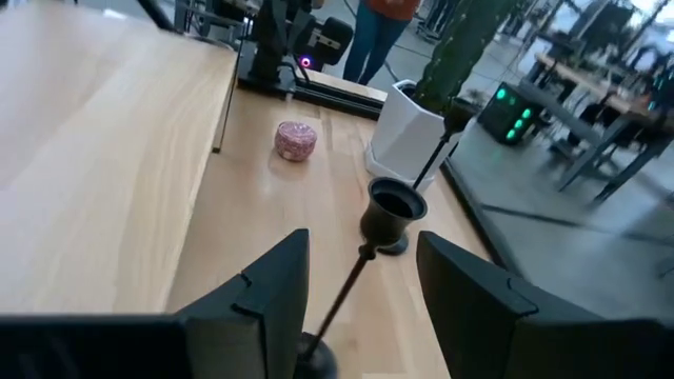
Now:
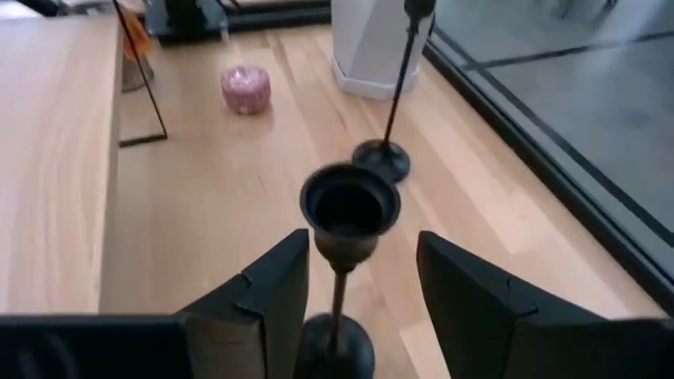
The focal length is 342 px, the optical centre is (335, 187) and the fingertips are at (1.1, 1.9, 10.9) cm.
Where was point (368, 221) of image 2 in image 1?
[403, 214]
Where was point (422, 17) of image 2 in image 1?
[455, 132]
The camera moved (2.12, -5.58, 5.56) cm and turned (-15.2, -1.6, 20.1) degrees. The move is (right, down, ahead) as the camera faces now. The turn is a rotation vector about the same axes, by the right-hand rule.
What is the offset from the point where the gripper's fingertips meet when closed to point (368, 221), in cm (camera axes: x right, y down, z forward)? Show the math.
Match in image 1: (403, 214)
Lens distortion: small
Corrected for the turn = (403, 214) rotated by (15.2, 1.6, -20.1) degrees = (404, 96)
Shift in y = 96 - 221 = -125 px
Pixels from centre = 96 - 187 = -91 px
Depth = (focal length · move down - pixels from centre · move ahead) / shift = (342 · (-5.58) - (-91) · 5.56) / (-125) = (-1908.36 - (-505.96)) / (-125) = -1402.4 / (-125) = 11.2 cm
Right of the camera = (x - centre x) · depth / focal length = (368 - 335) · 11.2 / 342 = 1.1 cm
Down from the camera = (y - centre y) · depth / focal length = (221 - 187) · 11.2 / 342 = 1.1 cm
Offset = (right, down, depth) - fingertips = (1.1, 1.1, 11.2) - (1.1, 1.9, 10.9) = (0.0, -0.8, 0.3) cm
Is that point where the fingertips would close? maybe
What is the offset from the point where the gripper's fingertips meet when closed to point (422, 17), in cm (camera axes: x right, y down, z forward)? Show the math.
Match in image 1: (455, 132)
Lens distortion: small
Corrected for the turn = (455, 132) rotated by (15.2, 1.6, -20.1) degrees = (432, -13)
Shift in y = -13 - 17 = -30 px
Pixels from centre = -13 - 187 = -200 px
Depth = (focal length · move down - pixels from centre · move ahead) / shift = (342 · (-5.58) - (-200) · 5.56) / (-30) = (-1908.36 - (-1112)) / (-30) = -796.36 / (-30) = 26.5 cm
Right of the camera = (x - centre x) · depth / focal length = (422 - 335) · 26.5 / 342 = 6.7 cm
Down from the camera = (y - centre y) · depth / focal length = (17 - 187) · 26.5 / 342 = -13.2 cm
Offset = (right, down, depth) - fingertips = (6.7, -13.2, 26.5) - (1.1, 1.9, 10.9) = (5.6, -15.1, 15.6) cm
Is that point where the fingertips would close? no
